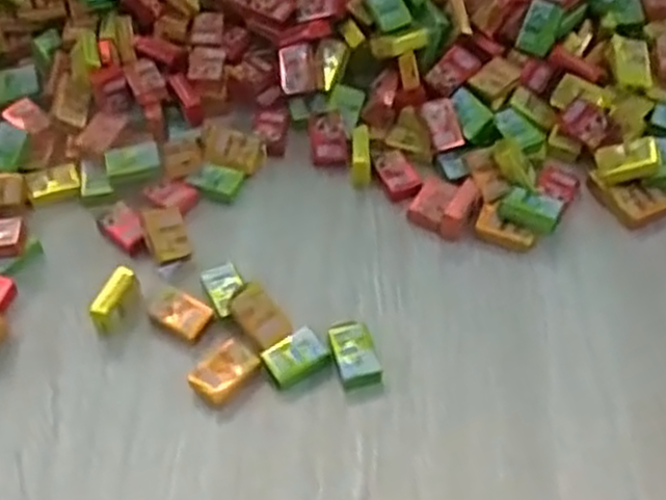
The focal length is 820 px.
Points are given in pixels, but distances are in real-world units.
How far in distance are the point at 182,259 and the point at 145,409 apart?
71 millimetres

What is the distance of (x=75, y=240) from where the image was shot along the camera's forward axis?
0.38 meters

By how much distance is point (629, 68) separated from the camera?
16.48 inches

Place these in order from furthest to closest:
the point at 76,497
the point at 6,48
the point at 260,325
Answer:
1. the point at 6,48
2. the point at 260,325
3. the point at 76,497

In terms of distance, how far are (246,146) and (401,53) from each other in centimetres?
8.9

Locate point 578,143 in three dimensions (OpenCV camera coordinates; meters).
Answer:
(0.119, -0.052, 0.404)

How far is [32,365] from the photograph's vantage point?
13.38 inches

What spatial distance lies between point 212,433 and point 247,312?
52 mm

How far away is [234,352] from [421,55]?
0.19 m

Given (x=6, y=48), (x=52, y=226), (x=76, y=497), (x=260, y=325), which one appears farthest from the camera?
(x=6, y=48)

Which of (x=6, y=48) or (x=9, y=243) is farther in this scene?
(x=6, y=48)

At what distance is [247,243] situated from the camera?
1.249 feet

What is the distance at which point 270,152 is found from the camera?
0.41 m

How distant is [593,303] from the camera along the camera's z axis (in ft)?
1.19

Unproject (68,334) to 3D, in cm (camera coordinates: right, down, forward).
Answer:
(-11.6, 3.7, 35.0)

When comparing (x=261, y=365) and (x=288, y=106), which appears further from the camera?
(x=288, y=106)

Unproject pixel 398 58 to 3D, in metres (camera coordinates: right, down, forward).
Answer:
(0.032, -0.095, 0.406)

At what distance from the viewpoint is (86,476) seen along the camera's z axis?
1.025 feet

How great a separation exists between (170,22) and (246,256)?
0.14 metres

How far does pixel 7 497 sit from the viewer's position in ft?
1.01

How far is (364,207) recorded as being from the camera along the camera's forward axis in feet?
1.29

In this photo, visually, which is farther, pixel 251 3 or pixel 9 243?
pixel 251 3

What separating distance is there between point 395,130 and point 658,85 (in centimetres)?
13.4
